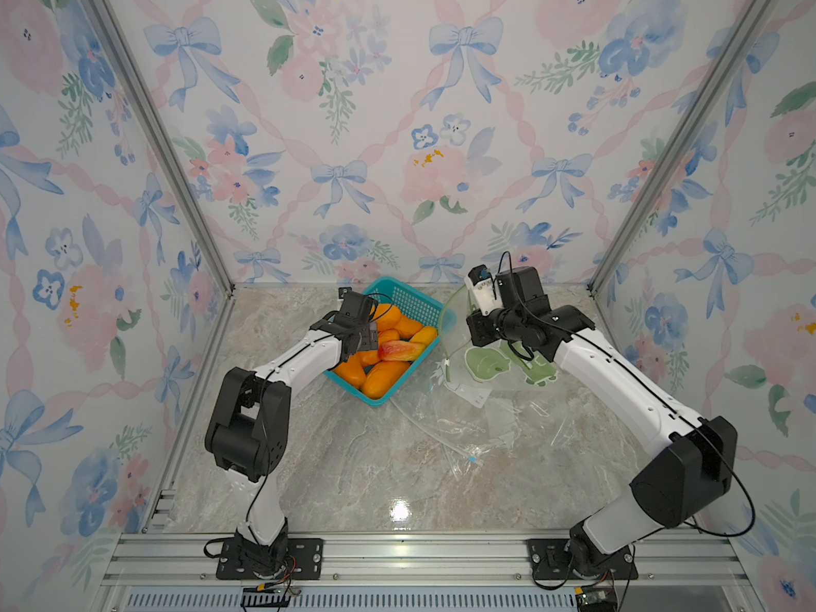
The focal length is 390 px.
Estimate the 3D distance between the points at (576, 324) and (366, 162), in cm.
65.1
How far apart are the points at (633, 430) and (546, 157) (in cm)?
71.8
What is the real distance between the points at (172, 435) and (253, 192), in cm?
66.0
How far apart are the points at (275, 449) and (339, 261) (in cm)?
77.6
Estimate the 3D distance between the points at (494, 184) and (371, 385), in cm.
60.5
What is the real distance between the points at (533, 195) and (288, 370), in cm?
81.8
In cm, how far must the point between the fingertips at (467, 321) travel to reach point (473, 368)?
11.3
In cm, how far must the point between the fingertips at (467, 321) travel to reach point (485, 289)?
11.8
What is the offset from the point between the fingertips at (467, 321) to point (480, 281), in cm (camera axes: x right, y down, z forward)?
0.3, -7.5, -11.2
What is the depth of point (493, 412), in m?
0.963
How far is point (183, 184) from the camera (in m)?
0.966
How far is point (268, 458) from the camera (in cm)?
50.4
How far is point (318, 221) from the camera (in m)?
1.087
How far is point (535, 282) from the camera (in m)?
0.625
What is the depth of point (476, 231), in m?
1.120
